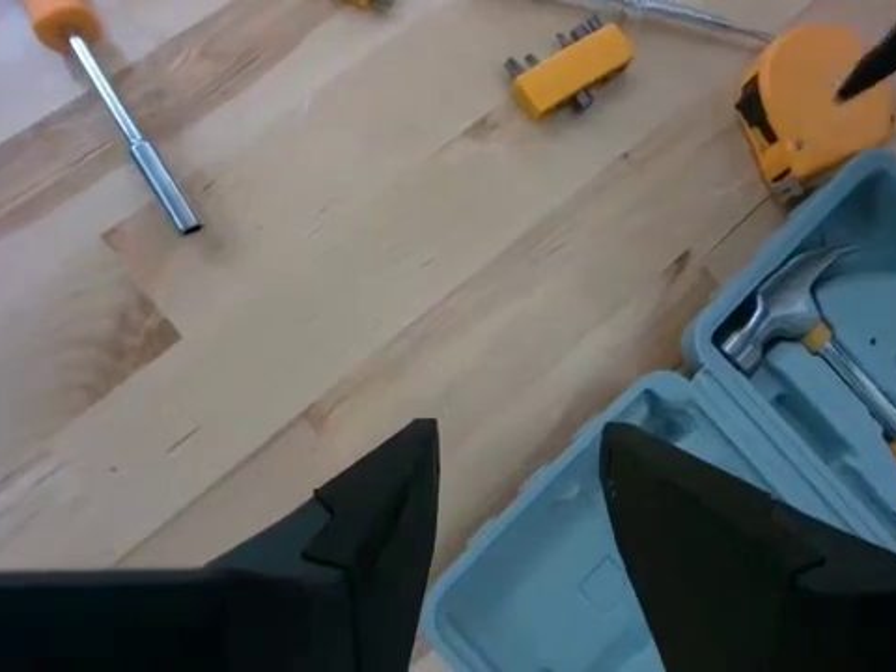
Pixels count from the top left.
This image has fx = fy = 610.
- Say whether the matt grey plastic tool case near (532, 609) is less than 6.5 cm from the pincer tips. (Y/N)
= N
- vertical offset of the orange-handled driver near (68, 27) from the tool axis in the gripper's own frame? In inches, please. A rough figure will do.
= 3 up
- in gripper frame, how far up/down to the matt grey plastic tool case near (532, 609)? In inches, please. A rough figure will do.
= 4 down
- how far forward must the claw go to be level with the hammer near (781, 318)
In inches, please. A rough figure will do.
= 5
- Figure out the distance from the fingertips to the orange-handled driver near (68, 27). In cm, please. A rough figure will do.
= 22
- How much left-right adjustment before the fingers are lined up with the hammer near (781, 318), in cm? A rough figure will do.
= 10 right
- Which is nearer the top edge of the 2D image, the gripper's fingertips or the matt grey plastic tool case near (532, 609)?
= the gripper's fingertips
